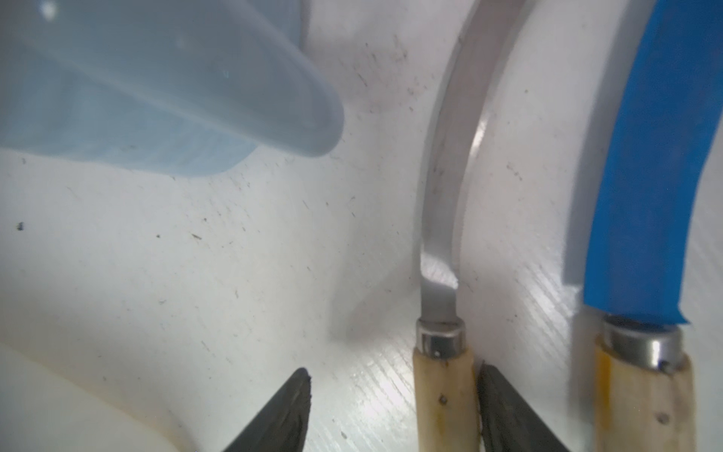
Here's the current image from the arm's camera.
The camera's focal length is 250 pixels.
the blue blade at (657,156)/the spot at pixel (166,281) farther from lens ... the spot at pixel (166,281)
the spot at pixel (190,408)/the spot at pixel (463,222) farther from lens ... the spot at pixel (190,408)
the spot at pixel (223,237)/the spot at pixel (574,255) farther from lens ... the spot at pixel (223,237)
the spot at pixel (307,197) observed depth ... 0.094 metres
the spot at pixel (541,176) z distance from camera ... 0.076 metres
